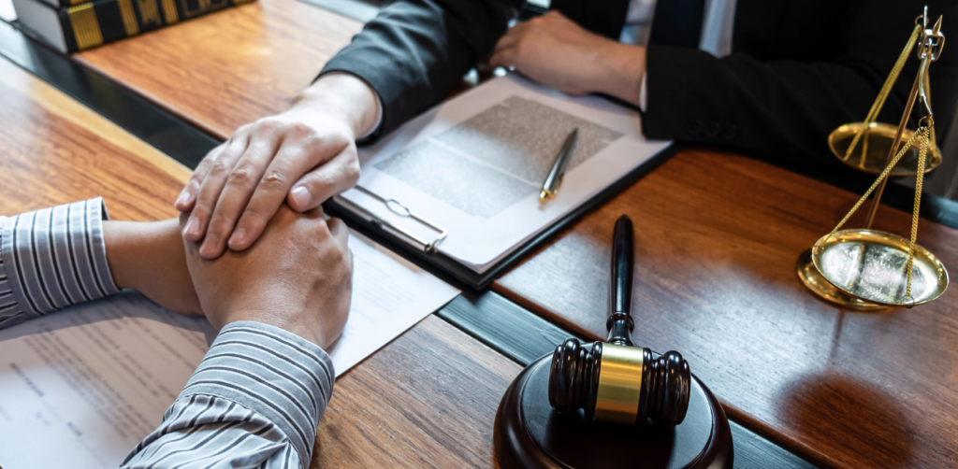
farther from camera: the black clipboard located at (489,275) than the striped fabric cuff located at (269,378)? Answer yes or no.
Yes
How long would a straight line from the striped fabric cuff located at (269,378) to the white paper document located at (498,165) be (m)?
0.319 metres
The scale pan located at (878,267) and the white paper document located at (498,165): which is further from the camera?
The white paper document
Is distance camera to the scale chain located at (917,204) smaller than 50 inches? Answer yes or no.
Yes
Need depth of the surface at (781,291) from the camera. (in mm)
606 millimetres
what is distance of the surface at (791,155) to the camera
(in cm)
75.9 centimetres
